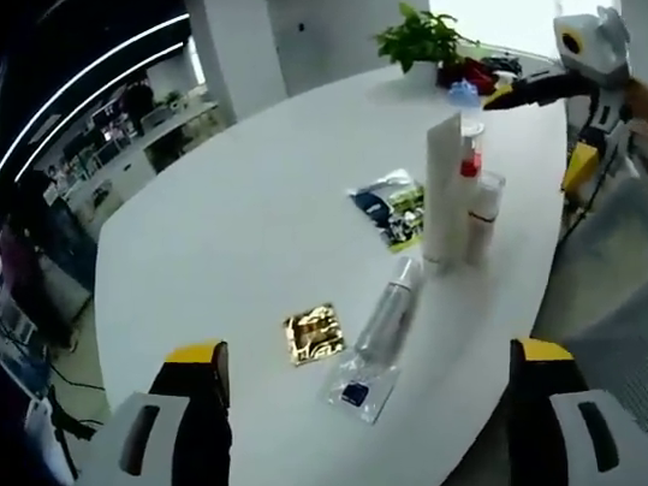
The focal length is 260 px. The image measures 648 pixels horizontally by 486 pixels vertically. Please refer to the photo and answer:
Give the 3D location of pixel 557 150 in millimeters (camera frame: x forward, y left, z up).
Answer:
(392, -555, 225)

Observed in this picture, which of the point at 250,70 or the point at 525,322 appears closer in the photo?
the point at 525,322

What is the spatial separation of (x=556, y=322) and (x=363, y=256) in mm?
264

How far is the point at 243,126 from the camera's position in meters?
0.928

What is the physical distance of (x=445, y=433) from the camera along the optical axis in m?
0.164

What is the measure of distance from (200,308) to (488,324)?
37.9 centimetres

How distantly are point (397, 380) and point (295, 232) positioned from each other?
0.859ft

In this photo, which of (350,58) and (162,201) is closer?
(162,201)

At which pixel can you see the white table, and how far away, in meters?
(235, 209), 0.490 meters

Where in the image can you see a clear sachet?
(358, 389)

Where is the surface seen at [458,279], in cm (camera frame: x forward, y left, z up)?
(27.0, -15.8, -4.5)

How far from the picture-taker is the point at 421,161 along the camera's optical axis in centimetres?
45.6

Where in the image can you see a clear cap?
(489, 194)

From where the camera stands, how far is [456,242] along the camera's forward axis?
24.3cm

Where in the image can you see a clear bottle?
[388,313]

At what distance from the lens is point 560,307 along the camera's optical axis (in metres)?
0.199

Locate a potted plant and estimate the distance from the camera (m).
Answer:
(423, 37), 0.669 m

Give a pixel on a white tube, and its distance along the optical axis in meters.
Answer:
(443, 189), 0.191 meters

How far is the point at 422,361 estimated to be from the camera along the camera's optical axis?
221 millimetres

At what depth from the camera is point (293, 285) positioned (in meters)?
0.329

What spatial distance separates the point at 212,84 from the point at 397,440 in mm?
3076

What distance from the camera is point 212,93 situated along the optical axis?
2313 mm

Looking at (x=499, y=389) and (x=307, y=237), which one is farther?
(x=307, y=237)
